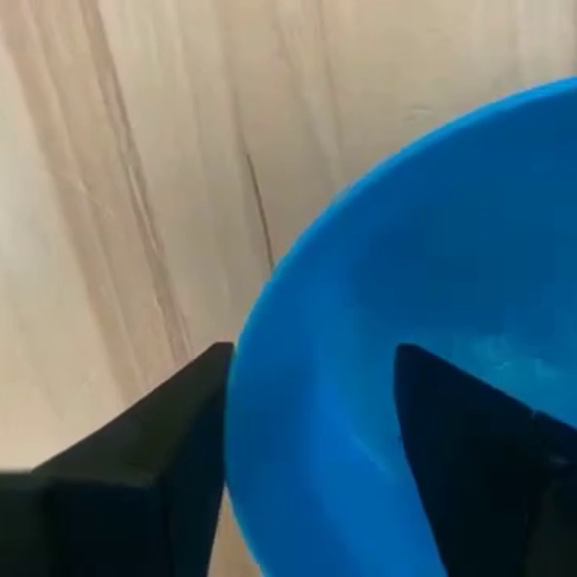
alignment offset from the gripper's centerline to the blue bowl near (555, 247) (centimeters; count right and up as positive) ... (+4.4, +2.8)
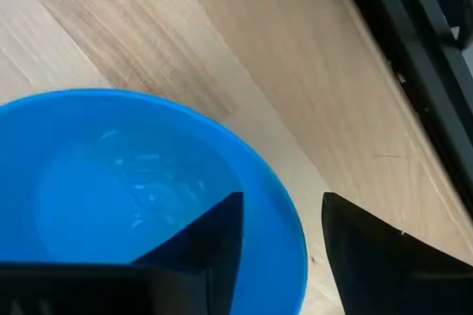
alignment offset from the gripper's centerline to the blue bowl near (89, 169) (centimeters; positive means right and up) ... (-7.3, +1.0)
